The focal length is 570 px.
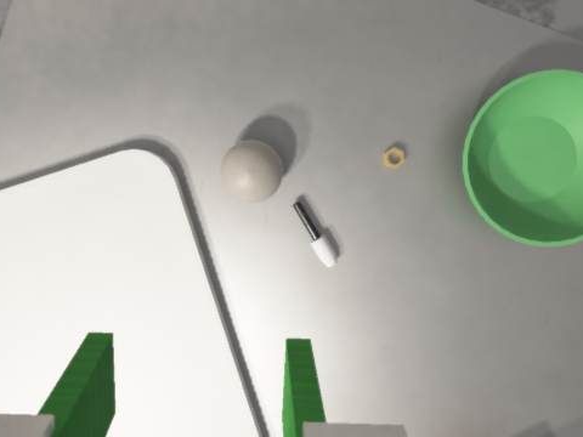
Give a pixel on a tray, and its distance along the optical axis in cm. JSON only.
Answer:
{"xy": [75, 278], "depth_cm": 41.6}

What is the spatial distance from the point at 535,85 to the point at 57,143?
331mm

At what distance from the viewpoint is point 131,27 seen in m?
0.40

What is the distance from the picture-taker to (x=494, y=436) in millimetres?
430

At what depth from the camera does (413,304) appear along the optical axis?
42.0cm

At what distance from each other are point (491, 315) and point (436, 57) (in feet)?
0.61

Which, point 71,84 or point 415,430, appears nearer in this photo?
point 71,84

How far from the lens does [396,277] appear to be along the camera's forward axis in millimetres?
418

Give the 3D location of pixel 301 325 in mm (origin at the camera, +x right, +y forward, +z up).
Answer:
(7, 422, -79)

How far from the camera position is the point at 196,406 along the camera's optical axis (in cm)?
42.6

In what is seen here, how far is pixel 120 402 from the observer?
426 mm

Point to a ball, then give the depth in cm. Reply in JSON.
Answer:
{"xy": [252, 171], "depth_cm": 36.8}

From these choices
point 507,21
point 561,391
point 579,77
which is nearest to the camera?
point 579,77

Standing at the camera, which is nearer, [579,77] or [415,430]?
[579,77]

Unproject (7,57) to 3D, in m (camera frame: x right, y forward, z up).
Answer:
(-0.204, 0.402, 0.116)

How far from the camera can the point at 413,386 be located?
1.400 ft

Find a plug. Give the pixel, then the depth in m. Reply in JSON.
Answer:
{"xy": [318, 239], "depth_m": 0.403}

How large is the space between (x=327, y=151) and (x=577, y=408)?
26.1 centimetres

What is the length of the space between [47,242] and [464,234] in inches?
11.90

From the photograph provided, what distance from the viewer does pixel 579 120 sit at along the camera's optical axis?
39.6 centimetres

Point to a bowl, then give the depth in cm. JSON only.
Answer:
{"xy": [553, 158], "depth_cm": 40.5}

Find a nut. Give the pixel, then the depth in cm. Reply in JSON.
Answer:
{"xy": [386, 158], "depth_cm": 40.2}
